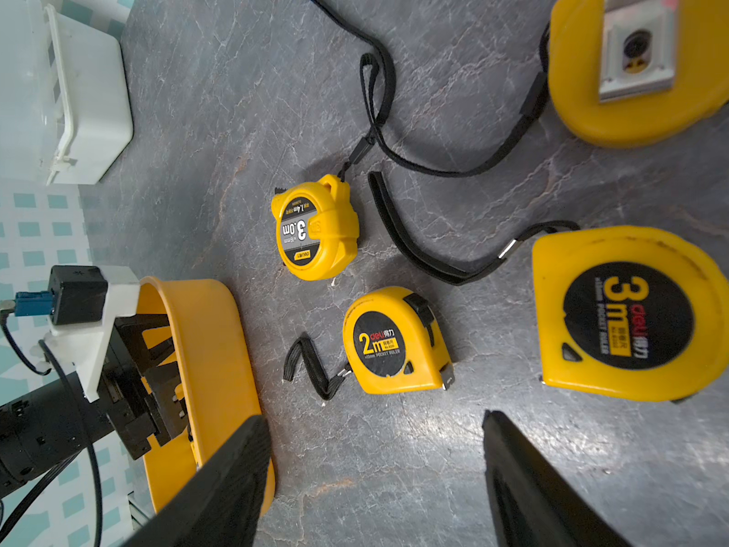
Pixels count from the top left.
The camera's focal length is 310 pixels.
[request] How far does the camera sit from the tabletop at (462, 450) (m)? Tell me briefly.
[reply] The tabletop at (462, 450) has a depth from the camera of 0.176 metres.
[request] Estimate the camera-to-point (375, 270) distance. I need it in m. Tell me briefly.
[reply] The camera is separated from point (375, 270) by 0.201 metres.
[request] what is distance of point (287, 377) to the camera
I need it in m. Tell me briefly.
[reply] The camera sees point (287, 377) at a depth of 0.269 metres.
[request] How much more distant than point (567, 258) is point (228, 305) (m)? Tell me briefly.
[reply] Depth-wise, point (228, 305) exceeds point (567, 258) by 0.189 metres.
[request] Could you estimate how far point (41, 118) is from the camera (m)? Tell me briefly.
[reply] From the viewpoint of this photo, point (41, 118) is 0.375 metres away.
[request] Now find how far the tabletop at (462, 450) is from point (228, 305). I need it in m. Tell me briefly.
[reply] Measured point to point, point (228, 305) and the tabletop at (462, 450) are 0.235 metres apart.
